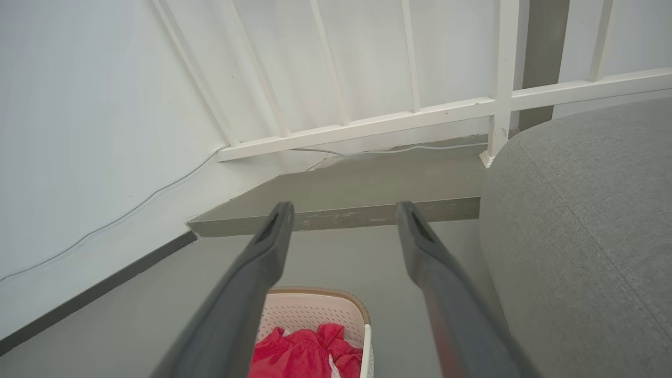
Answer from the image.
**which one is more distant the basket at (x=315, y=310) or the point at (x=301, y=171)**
It would be the point at (x=301, y=171).

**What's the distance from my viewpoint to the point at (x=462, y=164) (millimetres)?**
726mm, roughly.

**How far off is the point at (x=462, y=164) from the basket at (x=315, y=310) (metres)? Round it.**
About 0.55m, straight-line.

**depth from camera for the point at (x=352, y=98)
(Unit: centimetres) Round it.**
Close to 91cm.

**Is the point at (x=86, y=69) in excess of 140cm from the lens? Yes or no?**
No.

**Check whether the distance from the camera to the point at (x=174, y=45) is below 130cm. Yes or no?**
Yes.

